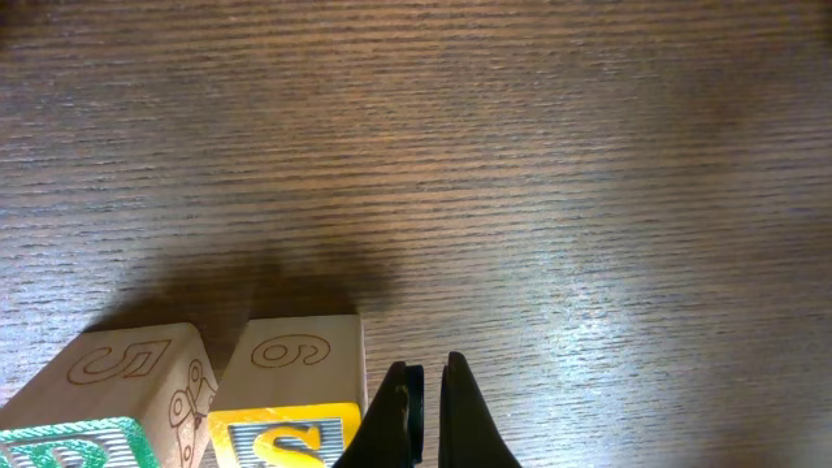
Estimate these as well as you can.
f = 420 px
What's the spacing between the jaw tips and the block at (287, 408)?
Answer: 2.7 cm
